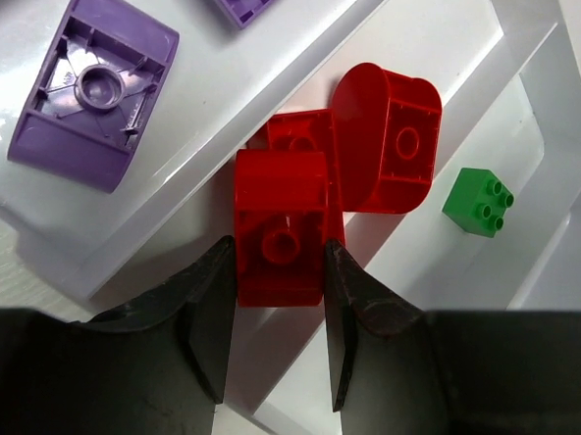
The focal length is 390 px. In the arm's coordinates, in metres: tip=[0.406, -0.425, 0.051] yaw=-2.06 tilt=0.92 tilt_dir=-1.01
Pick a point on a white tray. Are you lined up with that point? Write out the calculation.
White tray: pixel (577, 191)
Where the gripper would land, going straight down: (281, 246)
Error right in the picture ≈ 0.218 m
Error up in the picture ≈ 0.012 m
Picture right, in the arm's axes = (cos(yaw), sin(yaw)) = (cos(-2.06), sin(-2.06)) = (-0.470, -0.883)
Picture up, in the arm's axes = (-sin(yaw), cos(yaw)) = (0.883, -0.470)
Move = error right * picture right + error up * picture up = 0.218 * (-0.470, -0.883) + 0.012 * (0.883, -0.470) = (-0.092, -0.198) m
Goal = tip + move = (0.406, -0.425) + (-0.092, -0.198) = (0.314, -0.623) m
Distance to move = sqrt((-0.092)^2 + (-0.198)^2) = 0.218 m
Lined up (within 0.02 m)? 0.218 >= 0.02, so no
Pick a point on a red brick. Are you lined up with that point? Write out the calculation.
Red brick: pixel (281, 210)
Where the gripper would land, going straight down: (281, 246)
Error right in the picture ≈ -0.009 m
Error up in the picture ≈ 0.017 m
Picture right, in the arm's axes = (cos(yaw), sin(yaw)) = (cos(-2.06), sin(-2.06)) = (-0.470, -0.883)
Picture up, in the arm's axes = (-sin(yaw), cos(yaw)) = (0.883, -0.470)
Move = error right * picture right + error up * picture up = -0.009 * (-0.470, -0.883) + 0.017 * (0.883, -0.470) = (0.019, 0.000) m
Goal = tip + move = (0.406, -0.425) + (0.019, 0.000) = (0.425, -0.425) m
Distance to move = sqrt(0.019^2 + 0.000^2) = 0.019 m
Lined up (within 0.02 m)? 0.019 < 0.02, so yes
